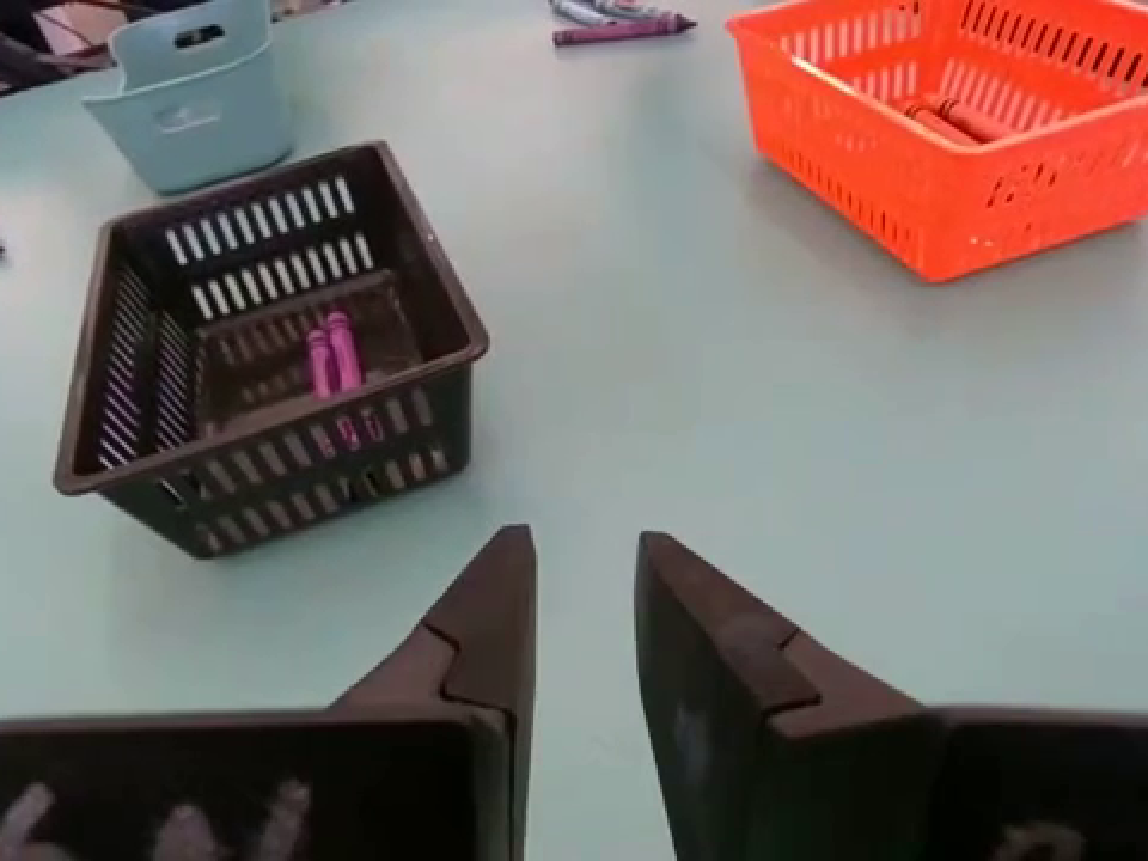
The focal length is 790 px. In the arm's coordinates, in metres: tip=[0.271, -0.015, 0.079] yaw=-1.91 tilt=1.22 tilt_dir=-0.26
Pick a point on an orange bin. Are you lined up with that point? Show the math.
Orange bin: at (1113, 80)
Spot straight below the gripper: (647, 820)
Gap right in the image ≈ 0.200 m
Gap up in the image ≈ 0.226 m
Image right, in the arm's axes = (cos(yaw), sin(yaw)) = (cos(-1.91), sin(-1.91)) = (-0.333, -0.943)
Image up, in the arm's axes = (-sin(yaw), cos(yaw)) = (0.943, -0.333)
Move = gap right × image right + gap up × image up = 0.200 × (-0.333, -0.943) + 0.226 × (0.943, -0.333) = (0.147, -0.264) m
Goal = tip + move = (0.271, -0.015) + (0.147, -0.264) = (0.418, -0.279) m
Length of the move = √(0.147² + (-0.264)²) = 0.302 m
Lined up (within 0.02 m)? 0.302 ≥ 0.02, so no
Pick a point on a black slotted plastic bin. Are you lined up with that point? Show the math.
Black slotted plastic bin: at (230, 458)
Spot straight below the gripper: (647, 820)
Gap right in the image ≈ -0.092 m
Gap up in the image ≈ 0.077 m
Image right, in the arm's axes = (cos(yaw), sin(yaw)) = (cos(-1.91), sin(-1.91)) = (-0.333, -0.943)
Image up, in the arm's axes = (-sin(yaw), cos(yaw)) = (0.943, -0.333)
Move = gap right × image right + gap up × image up = -0.092 × (-0.333, -0.943) + 0.077 × (0.943, -0.333) = (0.103, 0.061) m
Goal = tip + move = (0.271, -0.015) + (0.103, 0.061) = (0.374, 0.046) m
Length of the move = √(0.103² + 0.061²) = 0.120 m
Lined up (within 0.02 m)? 0.120 ≥ 0.02, so no
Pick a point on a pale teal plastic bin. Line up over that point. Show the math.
Pale teal plastic bin: at (194, 120)
Spot straight below the gripper: (647, 820)
Gap right in the image ≈ -0.188 m
Gap up in the image ≈ 0.346 m
Image right, in the arm's axes = (cos(yaw), sin(yaw)) = (cos(-1.91), sin(-1.91)) = (-0.333, -0.943)
Image up, in the arm's axes = (-sin(yaw), cos(yaw)) = (0.943, -0.333)
Move = gap right × image right + gap up × image up = -0.188 × (-0.333, -0.943) + 0.346 × (0.943, -0.333) = (0.389, 0.062) m
Goal = tip + move = (0.271, -0.015) + (0.389, 0.062) = (0.660, 0.047) m
Length of the move = √(0.389² + 0.062²) = 0.394 m
Lined up to begin with (within 0.02 m)? 0.394 ≥ 0.02, so no
